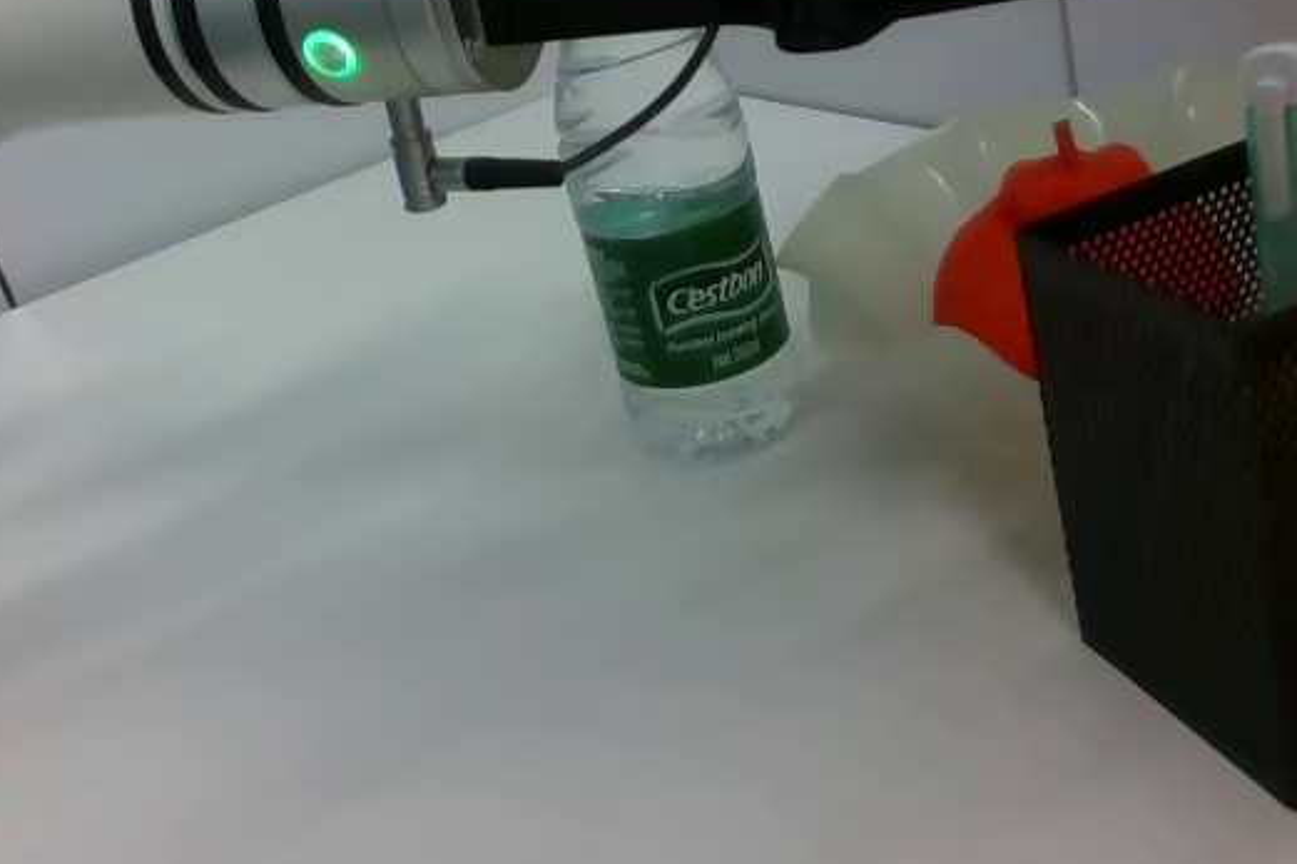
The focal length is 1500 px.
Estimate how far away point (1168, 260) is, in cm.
34.2
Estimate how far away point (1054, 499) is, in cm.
42.6
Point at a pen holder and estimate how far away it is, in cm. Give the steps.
Position in the image: (1166, 369)
Edges: (1142, 182), (1231, 760)
Size in pixels = √((1231 − 1142)² + (760 − 182)²) = 585 px
True size ≈ 12.4 cm
Depth = focal length × true size ÷ size in pixels = 1500 × 12.4 ÷ 585 = 31.8 cm
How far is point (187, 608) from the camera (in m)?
0.502
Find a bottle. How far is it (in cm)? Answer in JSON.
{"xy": [668, 212], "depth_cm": 46.0}
